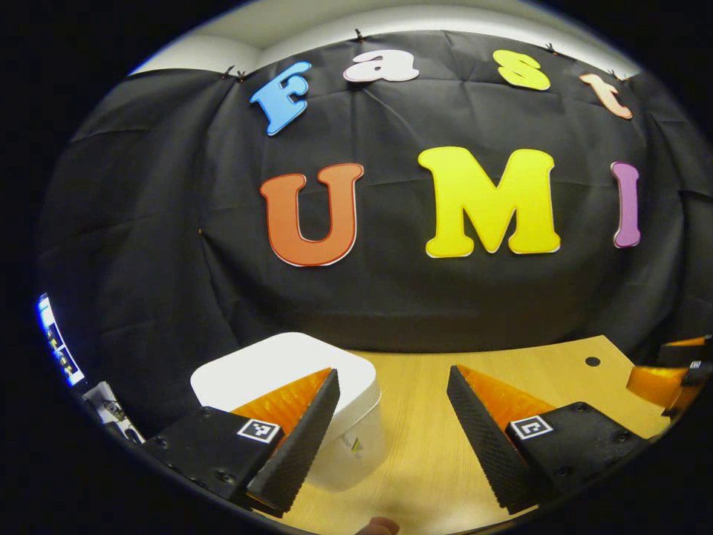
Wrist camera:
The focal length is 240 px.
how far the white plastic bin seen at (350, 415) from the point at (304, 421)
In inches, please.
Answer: around 5.5 in
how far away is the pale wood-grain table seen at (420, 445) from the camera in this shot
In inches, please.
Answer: around 12.6 in
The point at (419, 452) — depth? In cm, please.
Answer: around 30.4 cm
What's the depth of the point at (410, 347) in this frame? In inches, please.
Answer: around 23.3 in
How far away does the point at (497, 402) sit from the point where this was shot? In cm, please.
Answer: around 8.2 cm
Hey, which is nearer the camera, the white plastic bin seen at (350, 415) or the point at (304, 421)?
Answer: the point at (304, 421)
